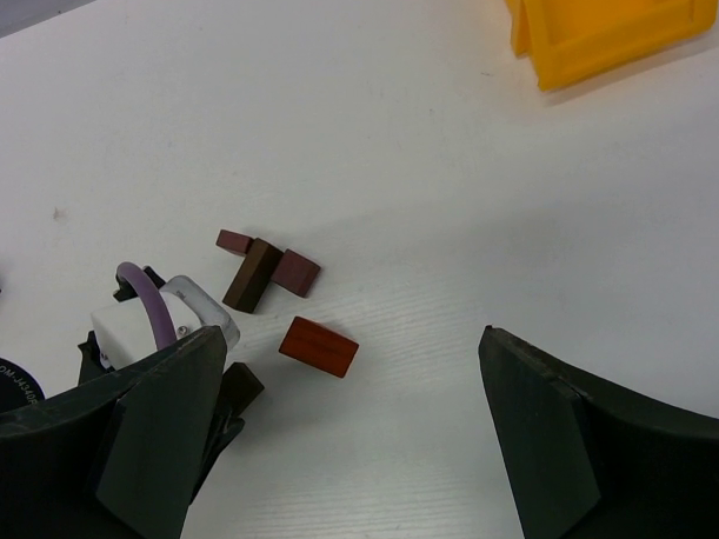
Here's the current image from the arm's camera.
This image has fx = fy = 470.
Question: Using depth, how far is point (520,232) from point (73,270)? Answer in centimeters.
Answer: About 41.3 cm

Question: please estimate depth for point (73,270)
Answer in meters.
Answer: About 0.445 m

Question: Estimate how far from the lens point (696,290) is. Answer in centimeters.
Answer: About 31.2 cm

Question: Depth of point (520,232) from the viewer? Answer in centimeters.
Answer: About 34.8 cm

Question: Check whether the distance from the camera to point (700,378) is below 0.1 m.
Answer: No

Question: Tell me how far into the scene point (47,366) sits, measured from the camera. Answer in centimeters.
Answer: About 42.7 cm

